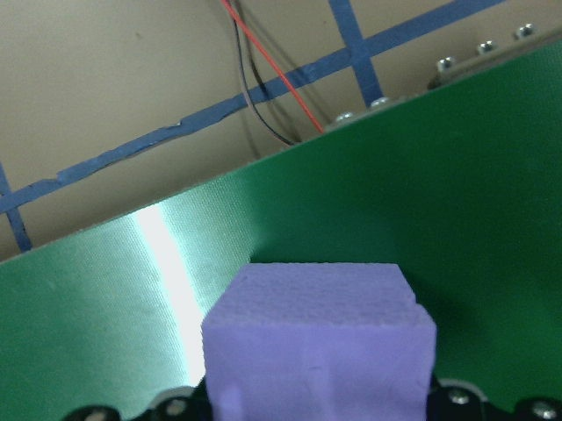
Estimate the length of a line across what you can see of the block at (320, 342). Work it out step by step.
Real size ≈ 6.2 cm
Edges: (204, 342), (435, 342)
Size in pixels = 435 - 204 = 231 px
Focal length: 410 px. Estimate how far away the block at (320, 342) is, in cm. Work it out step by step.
Distance from the camera = focal length · real size / size in pixels = 410 · 6.2 / 231 = 11.0 cm
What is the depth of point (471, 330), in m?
0.16
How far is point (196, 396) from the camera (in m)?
0.11
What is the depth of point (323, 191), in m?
0.15
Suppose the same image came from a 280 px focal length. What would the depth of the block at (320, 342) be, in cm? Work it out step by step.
Distance from the camera = focal length · real size / size in pixels = 280 · 6.2 / 231 = 7.5 cm
